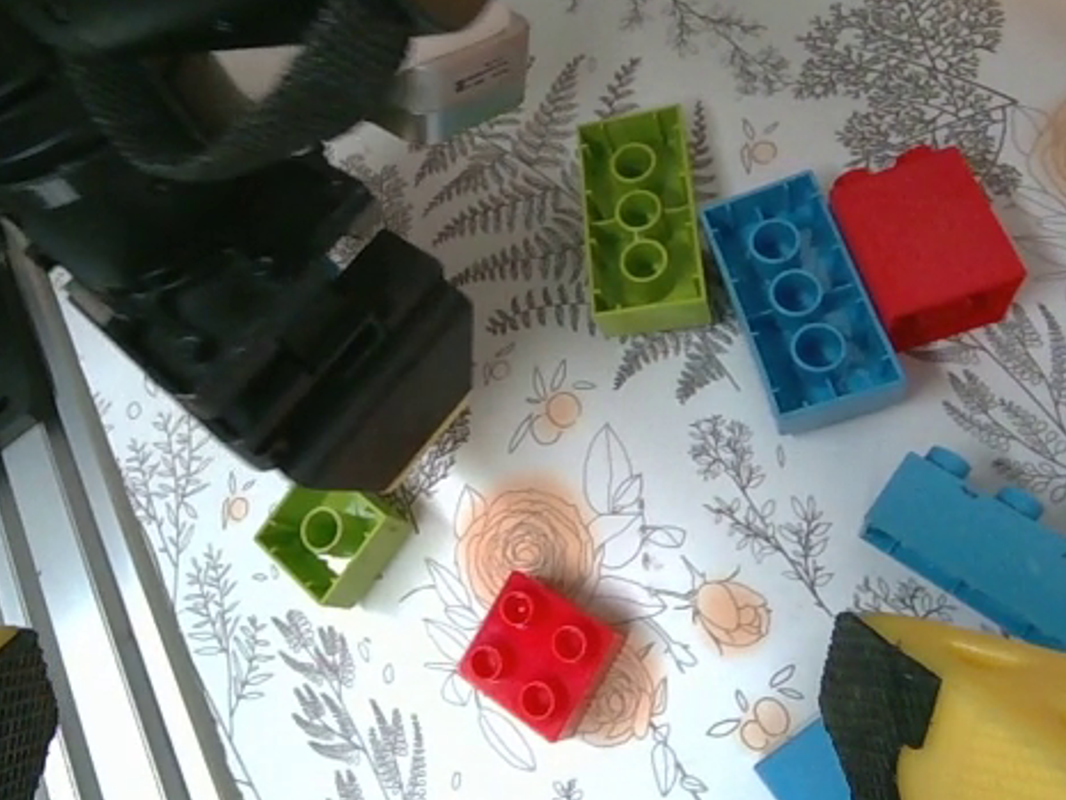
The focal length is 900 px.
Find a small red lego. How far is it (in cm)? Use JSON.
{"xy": [539, 649], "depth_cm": 23.0}
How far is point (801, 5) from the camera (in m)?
0.28
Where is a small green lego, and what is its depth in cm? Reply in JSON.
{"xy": [335, 542], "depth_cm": 25.7}
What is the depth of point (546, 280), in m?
0.29
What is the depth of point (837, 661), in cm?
9.2
